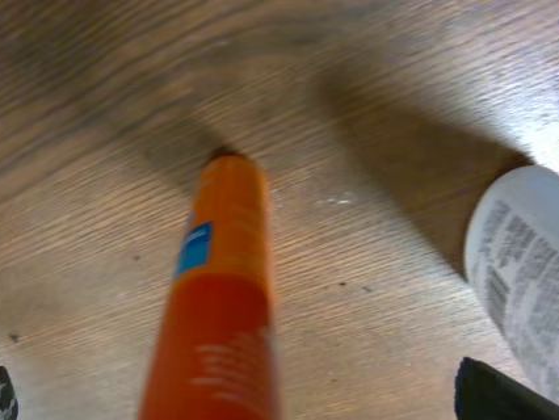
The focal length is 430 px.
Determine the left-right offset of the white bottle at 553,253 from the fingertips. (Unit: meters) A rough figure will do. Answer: From here, 0.10 meters to the right.
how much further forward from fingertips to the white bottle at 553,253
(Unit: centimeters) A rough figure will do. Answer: Still 4 centimeters.
